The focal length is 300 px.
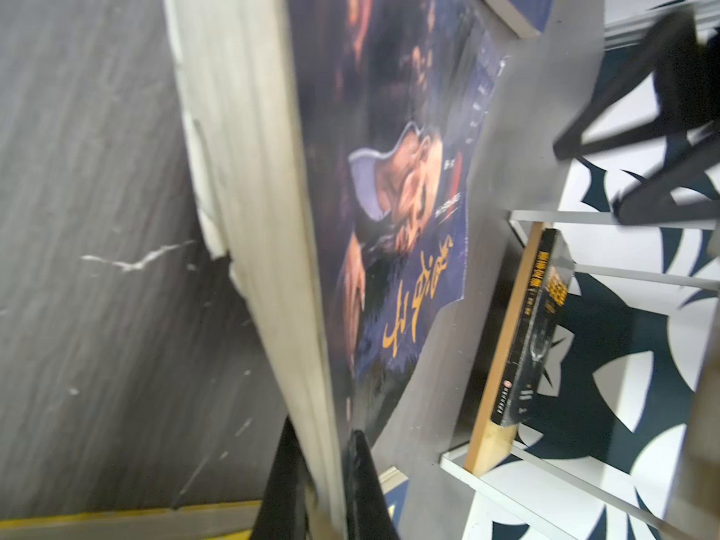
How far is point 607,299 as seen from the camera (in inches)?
21.52

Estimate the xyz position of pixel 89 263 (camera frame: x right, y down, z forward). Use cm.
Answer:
(-8.2, -0.2, 8.6)

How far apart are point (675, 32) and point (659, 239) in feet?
1.59

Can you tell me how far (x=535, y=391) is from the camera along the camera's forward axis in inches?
16.75

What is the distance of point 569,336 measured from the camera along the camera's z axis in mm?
560

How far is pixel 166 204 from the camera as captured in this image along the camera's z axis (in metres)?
0.10

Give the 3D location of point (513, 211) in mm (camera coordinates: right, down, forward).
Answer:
(185, -67, 385)

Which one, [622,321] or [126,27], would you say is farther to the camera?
[622,321]

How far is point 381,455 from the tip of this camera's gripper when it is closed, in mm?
180

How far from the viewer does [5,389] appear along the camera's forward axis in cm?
7.6

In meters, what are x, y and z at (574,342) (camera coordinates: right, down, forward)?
(0.372, 0.118, 0.554)

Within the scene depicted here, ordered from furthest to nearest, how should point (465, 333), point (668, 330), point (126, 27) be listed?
point (668, 330) > point (465, 333) > point (126, 27)

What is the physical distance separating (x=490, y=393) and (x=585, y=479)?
0.33 m

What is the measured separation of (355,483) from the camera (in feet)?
0.23

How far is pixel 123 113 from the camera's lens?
3.40 inches

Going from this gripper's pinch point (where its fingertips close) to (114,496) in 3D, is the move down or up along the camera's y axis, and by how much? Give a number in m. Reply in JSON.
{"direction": "down", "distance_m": 0.025}

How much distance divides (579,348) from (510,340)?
0.30 metres

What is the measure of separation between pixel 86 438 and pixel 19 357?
33 mm

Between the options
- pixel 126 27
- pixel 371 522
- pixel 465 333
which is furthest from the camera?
pixel 465 333

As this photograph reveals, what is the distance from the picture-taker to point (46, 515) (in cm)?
8.8

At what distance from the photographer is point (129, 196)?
0.09 m

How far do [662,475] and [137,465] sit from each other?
65.5cm

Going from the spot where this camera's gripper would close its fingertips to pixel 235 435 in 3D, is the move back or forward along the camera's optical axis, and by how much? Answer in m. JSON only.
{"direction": "forward", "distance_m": 0.043}

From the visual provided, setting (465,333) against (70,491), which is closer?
(70,491)

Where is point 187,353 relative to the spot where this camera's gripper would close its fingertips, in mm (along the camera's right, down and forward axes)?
(-60, -21, 20)

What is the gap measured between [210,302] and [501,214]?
333mm

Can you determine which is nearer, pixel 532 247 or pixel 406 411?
pixel 406 411
